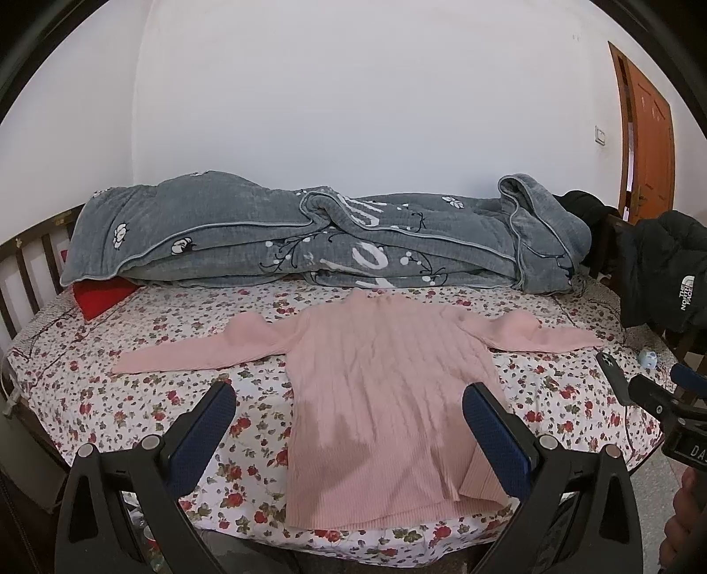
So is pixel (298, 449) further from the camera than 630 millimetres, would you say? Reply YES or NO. NO
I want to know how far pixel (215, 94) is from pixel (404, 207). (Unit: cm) Roughly 86.5 centimetres.
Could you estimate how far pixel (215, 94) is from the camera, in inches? About 28.0 inches.
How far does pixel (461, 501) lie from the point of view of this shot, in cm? It's roughly 25.3 centimetres from the lens.
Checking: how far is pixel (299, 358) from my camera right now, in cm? 44.9 centimetres or so.
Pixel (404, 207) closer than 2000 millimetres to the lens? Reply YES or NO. YES
